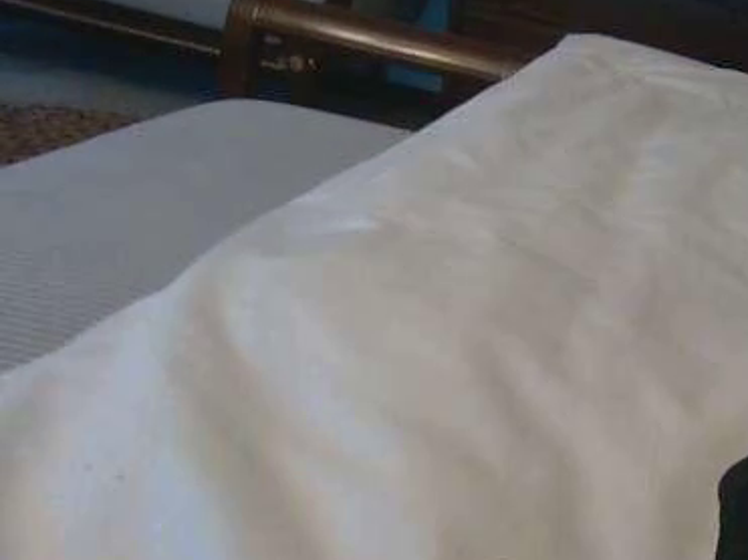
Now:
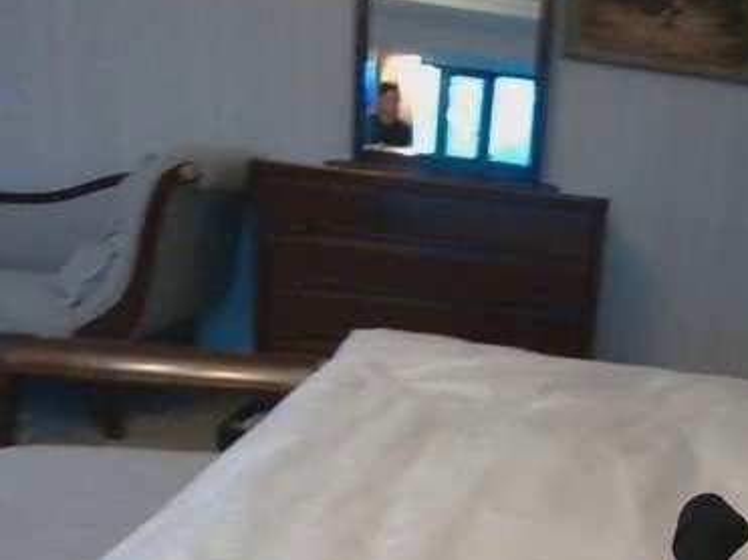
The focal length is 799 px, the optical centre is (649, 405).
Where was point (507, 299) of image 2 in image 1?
[700, 53]
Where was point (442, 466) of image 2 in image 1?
[681, 137]
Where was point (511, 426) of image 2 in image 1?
[741, 123]
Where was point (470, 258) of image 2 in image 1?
[669, 2]
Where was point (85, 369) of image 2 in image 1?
[318, 34]
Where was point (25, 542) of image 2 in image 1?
[276, 173]
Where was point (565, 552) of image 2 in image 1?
out of view
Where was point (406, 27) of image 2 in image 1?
out of view
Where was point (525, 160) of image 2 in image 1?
out of view
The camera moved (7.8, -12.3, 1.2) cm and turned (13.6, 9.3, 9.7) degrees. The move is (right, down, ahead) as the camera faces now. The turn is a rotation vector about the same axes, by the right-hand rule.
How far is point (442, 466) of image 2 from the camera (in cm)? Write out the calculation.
Match in image 1: (681, 137)
Lens distortion: small
Corrected for the turn = (681, 137) rotated by (-13.6, -9.3, -9.7) degrees = (524, 343)
Parallax in y = 343 - 466 = -123 px
Pixels from centre = 343 - 405 = -62 px
Depth = (focal length · move down - pixels from centre · move ahead) / parallax = (799 · (-12.3) - (-62) · 1.2) / (-123) = (-9827.7 - (-74.4)) / (-123) = -9753.3 / (-123) = 79.3 cm
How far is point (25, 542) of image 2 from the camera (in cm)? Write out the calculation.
Match in image 1: (276, 173)
Lens distortion: too large to triangulate
Estimated depth ≈ 89.0 cm
